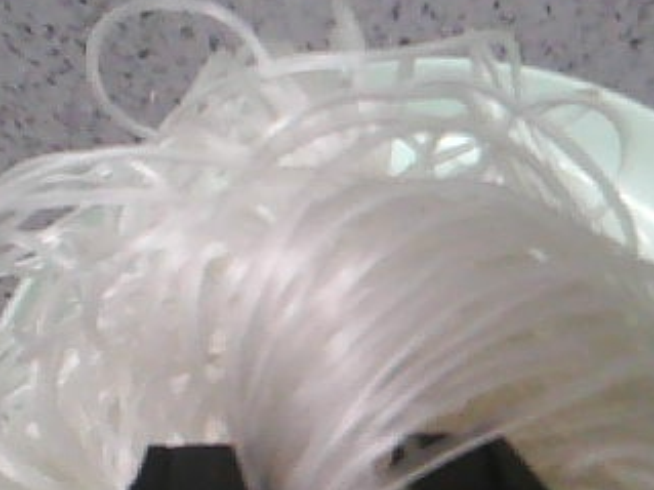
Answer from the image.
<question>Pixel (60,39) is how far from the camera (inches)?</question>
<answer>Approx. 10.8 in.</answer>
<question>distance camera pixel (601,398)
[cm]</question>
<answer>Approx. 11.8 cm.</answer>
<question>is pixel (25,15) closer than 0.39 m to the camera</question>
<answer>Yes.</answer>
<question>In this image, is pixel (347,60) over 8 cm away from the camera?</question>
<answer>Yes.</answer>
